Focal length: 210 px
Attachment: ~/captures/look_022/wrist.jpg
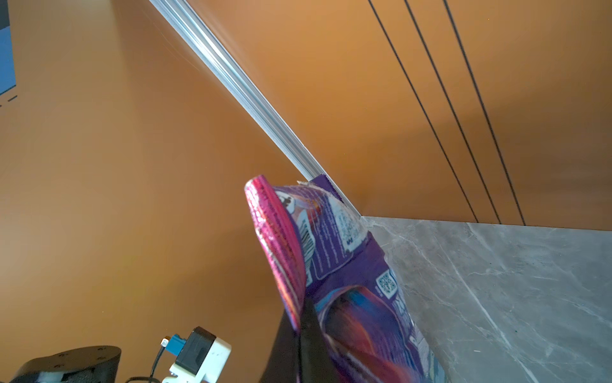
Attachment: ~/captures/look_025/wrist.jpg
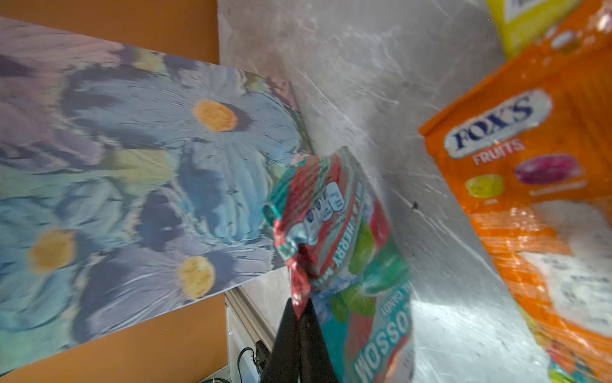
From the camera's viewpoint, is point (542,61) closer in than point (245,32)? yes
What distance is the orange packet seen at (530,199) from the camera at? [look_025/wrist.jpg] 9 cm
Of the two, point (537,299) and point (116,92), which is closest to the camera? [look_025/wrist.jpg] point (537,299)
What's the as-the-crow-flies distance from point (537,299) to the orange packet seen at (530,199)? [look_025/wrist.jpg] 5 cm
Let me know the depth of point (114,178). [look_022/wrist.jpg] 41 cm
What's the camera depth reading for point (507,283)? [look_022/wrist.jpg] 38 cm
